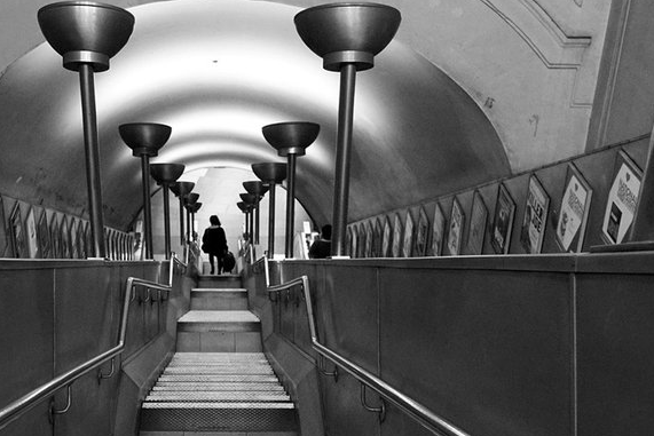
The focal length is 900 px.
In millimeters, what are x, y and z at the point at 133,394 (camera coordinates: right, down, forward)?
(-1308, 1194, 5918)

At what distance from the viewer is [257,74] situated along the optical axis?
48.3 ft

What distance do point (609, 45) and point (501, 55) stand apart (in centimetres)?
115

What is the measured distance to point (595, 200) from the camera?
17.8ft

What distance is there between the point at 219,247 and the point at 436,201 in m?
11.6

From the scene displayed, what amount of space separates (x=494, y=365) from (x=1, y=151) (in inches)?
413

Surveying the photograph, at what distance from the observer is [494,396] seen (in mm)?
2219

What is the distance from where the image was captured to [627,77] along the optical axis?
10.00 m

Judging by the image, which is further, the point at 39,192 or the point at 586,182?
the point at 39,192

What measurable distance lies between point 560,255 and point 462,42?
8.80 meters

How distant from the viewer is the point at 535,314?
193 centimetres

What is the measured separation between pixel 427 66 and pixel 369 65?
177 inches

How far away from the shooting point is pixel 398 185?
15.5 m

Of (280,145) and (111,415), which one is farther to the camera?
(280,145)

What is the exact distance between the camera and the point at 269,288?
944cm

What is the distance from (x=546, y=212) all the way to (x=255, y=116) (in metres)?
12.7

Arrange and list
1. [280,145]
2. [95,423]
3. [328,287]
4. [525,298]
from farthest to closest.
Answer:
[280,145] → [328,287] → [95,423] → [525,298]

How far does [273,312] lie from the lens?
9.80 metres

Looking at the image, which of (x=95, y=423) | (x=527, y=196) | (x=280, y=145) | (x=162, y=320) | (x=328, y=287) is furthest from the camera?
(x=280, y=145)

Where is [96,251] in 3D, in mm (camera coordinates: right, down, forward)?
(-1608, 231, 6118)

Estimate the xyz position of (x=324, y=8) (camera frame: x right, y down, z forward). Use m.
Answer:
(-0.03, -1.37, 5.97)

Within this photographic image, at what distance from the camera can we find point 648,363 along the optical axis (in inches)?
57.8
